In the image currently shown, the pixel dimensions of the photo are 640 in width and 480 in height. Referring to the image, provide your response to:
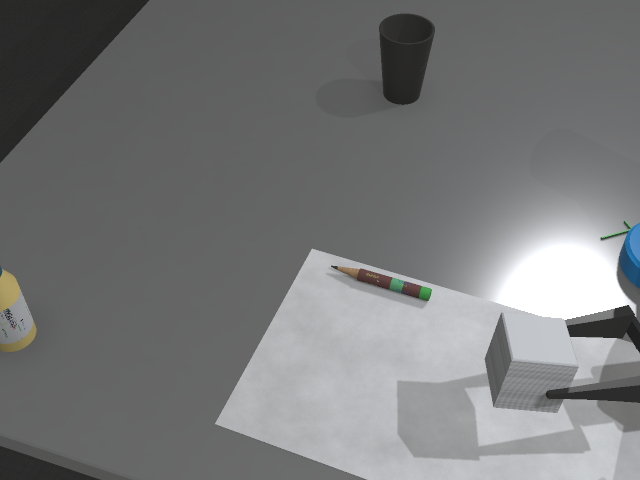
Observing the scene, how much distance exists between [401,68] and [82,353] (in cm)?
56.9

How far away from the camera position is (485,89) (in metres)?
1.205

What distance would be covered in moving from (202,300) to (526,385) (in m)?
0.416

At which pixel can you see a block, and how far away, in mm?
(529, 362), 628 mm

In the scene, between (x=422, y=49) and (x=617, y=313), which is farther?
(x=422, y=49)

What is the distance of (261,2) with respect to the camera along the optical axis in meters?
1.373

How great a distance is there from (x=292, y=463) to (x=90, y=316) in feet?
0.960

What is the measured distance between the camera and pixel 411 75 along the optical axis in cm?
113.8

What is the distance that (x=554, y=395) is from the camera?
2.101ft

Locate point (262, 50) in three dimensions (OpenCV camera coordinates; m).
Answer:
(-0.089, -0.295, 1.276)

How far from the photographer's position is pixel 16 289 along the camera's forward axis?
84.5cm

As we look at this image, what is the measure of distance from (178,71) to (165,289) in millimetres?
429

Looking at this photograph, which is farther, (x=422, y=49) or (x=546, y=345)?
(x=422, y=49)

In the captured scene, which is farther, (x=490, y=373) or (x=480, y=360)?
(x=480, y=360)

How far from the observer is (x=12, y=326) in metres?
0.860

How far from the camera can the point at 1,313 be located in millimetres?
840

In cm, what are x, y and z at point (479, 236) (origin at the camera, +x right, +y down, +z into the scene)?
(19.5, -0.4, 100.1)

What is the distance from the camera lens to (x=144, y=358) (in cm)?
87.9
